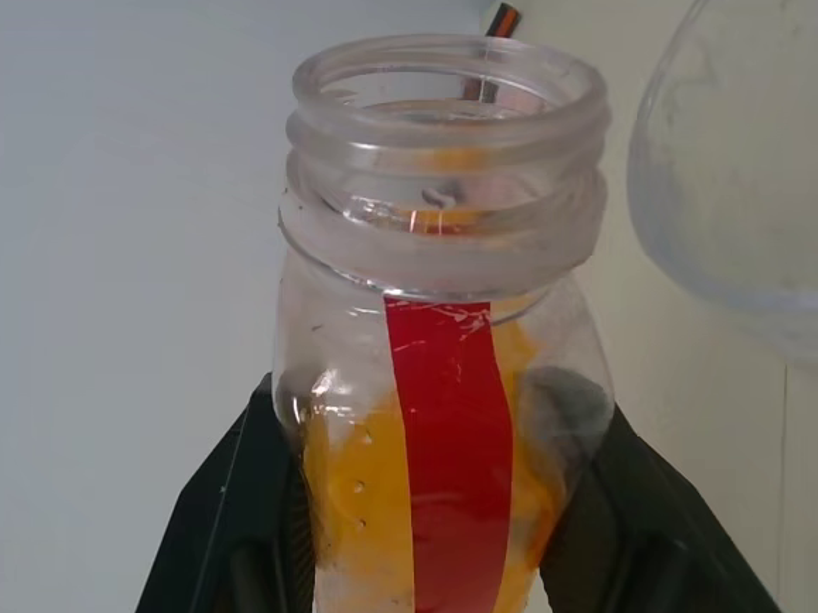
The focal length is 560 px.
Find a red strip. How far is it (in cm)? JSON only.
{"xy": [455, 408], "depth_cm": 6.0}
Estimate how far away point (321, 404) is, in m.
0.065
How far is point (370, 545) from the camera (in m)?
0.067
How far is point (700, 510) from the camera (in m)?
0.065
